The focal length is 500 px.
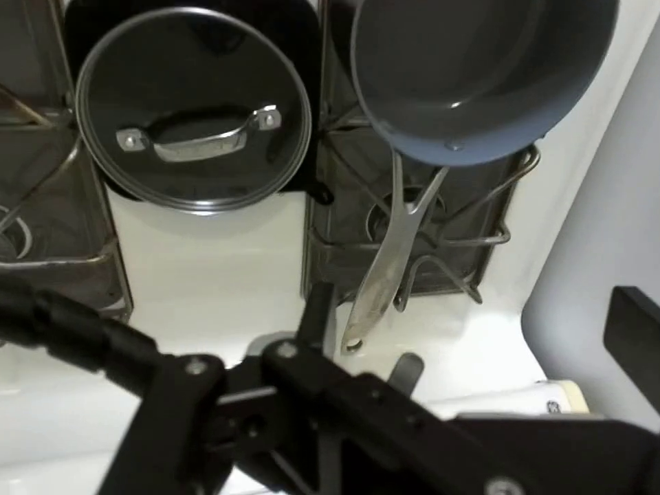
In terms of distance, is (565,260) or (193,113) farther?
(565,260)

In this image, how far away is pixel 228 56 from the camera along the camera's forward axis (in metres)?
0.371

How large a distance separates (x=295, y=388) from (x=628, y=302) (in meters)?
0.101

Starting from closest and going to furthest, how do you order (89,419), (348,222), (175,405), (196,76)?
1. (175,405)
2. (196,76)
3. (348,222)
4. (89,419)

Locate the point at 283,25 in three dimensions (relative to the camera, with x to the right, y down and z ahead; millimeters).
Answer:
(-33, -161, 370)

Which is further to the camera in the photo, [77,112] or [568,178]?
[568,178]

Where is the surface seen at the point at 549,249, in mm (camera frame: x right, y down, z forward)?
(263, 3, 583)

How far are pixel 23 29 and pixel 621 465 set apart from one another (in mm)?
417

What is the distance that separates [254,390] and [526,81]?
1.115 ft

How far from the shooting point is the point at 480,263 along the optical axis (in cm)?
58.2

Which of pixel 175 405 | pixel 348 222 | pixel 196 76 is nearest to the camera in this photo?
pixel 175 405

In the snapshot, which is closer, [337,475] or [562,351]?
[337,475]

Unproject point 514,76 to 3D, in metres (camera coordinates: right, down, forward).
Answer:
(0.142, -0.131, 0.377)

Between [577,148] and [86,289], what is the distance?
0.506 meters

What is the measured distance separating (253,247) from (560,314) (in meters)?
0.380

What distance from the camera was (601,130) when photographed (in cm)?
48.0

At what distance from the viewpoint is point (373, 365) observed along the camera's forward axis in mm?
672

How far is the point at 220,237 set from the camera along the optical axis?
0.499 m

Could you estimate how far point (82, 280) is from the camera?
50.6cm

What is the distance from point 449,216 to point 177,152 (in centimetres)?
27.9

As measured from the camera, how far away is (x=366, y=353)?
2.150ft

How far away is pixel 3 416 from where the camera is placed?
585mm

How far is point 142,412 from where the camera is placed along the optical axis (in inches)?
3.79
